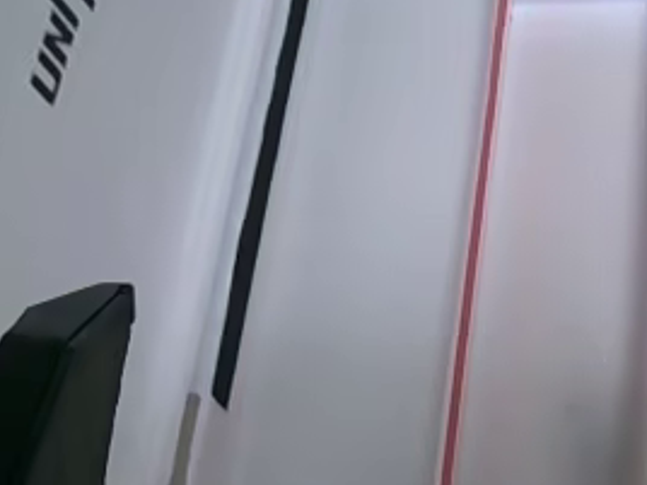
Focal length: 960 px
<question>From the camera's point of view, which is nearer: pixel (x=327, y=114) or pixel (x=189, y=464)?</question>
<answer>Pixel (x=189, y=464)</answer>
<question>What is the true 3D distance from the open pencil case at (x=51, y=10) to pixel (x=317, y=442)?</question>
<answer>3.8 inches</answer>
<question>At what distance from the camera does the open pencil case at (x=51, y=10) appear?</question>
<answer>6.9 inches</answer>
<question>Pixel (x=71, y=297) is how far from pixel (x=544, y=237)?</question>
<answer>4.3 inches</answer>
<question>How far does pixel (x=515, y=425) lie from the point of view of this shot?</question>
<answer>7.0 inches</answer>
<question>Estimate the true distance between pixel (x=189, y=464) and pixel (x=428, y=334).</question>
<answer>2.1 inches</answer>
